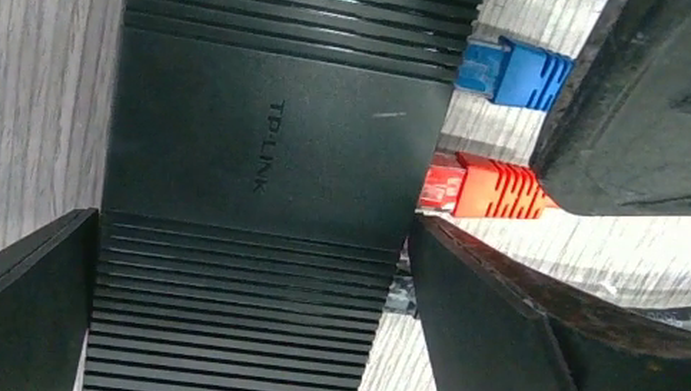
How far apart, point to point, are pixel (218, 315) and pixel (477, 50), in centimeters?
7.8 centimeters

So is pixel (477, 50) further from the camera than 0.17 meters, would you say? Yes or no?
no

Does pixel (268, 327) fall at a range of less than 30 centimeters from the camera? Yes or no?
yes

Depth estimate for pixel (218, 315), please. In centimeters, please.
13.6 centimeters

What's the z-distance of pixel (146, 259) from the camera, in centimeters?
12.7 centimeters

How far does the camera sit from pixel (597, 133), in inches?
3.7 inches

